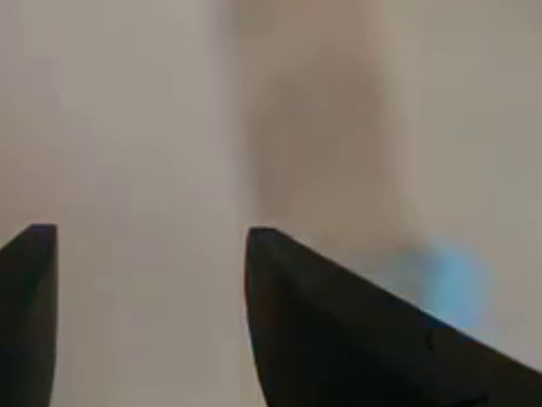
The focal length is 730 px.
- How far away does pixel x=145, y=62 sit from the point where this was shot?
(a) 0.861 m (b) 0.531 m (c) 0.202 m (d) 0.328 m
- c
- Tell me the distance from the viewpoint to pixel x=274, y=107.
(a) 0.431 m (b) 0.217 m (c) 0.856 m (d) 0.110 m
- b
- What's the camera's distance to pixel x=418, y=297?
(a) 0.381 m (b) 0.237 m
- b
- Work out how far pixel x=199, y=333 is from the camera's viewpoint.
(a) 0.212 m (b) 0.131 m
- a
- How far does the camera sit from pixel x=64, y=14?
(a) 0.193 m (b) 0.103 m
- a
